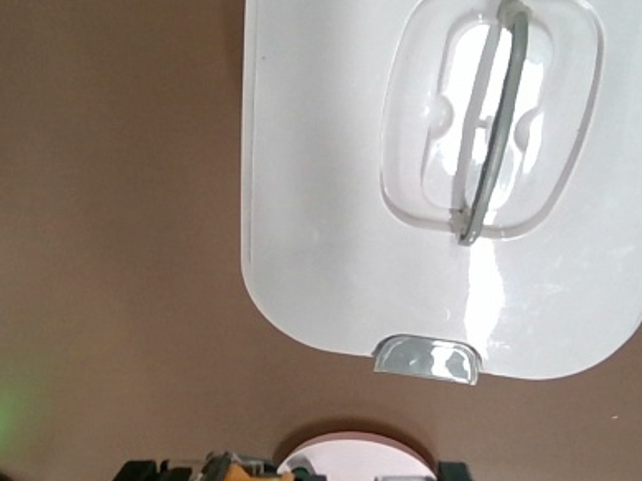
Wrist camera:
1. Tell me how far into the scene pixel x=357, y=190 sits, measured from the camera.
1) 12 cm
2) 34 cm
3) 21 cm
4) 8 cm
2
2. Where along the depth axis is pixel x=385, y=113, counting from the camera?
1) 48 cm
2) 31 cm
2
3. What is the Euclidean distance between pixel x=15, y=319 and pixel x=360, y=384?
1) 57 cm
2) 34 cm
2
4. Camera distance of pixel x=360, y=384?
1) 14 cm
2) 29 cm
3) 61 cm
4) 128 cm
3
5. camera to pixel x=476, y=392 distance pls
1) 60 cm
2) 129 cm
1
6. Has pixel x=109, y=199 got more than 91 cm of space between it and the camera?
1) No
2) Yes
1
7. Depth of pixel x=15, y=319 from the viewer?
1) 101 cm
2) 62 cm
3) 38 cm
2
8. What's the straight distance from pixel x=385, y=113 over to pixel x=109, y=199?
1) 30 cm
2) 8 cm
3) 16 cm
1
